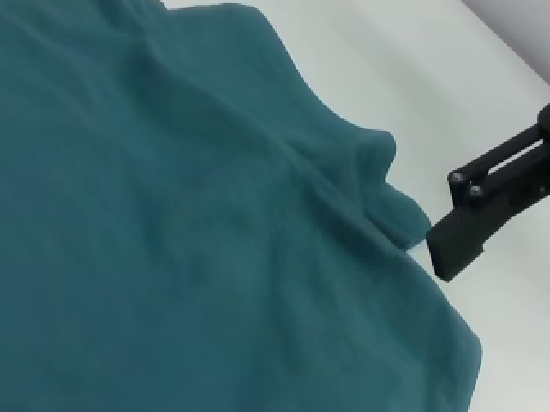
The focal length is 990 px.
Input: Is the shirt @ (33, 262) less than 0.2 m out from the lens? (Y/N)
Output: N.
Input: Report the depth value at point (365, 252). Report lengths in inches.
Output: Approximately 17.8 in.
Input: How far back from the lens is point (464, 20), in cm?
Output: Approximately 74.8 cm.
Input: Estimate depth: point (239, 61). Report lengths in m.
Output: Approximately 0.499 m.
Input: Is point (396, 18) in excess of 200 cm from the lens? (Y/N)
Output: N.
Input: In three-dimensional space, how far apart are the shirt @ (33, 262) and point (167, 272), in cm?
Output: Approximately 5.6 cm.
